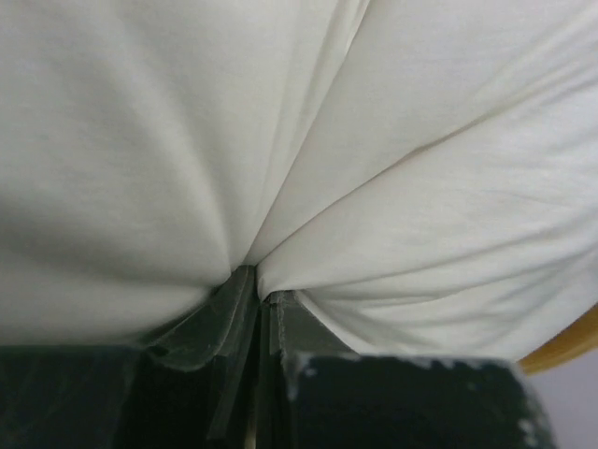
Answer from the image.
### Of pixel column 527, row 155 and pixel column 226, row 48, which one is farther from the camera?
pixel column 527, row 155

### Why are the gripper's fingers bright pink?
They aren't pink; the gripper's fingers are dark, close to black.

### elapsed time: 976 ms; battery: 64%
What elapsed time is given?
The elapsed time given is 976 ms.

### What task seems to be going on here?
The gripper seems to be grasping and handling a piece of pale fabric.

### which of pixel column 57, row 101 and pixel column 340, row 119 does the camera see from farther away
pixel column 340, row 119

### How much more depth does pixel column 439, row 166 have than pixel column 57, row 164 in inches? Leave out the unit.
1.4

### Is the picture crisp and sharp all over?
No, the picture is rather soft, with blurry areas, especially near the bottom edge.

